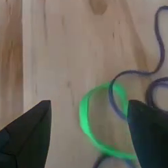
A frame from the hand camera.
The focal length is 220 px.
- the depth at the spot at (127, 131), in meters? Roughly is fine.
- The spot at (127, 131) appears at a camera distance of 0.15m.
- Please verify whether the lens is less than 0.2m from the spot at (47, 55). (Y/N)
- Y
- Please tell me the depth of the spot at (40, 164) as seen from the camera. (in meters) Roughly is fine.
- Relative to the camera, the spot at (40, 164) sits at a depth of 0.09m.
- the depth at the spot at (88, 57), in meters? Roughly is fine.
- The distance from the camera to the spot at (88, 57) is 0.16m.
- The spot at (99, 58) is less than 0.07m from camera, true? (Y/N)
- N
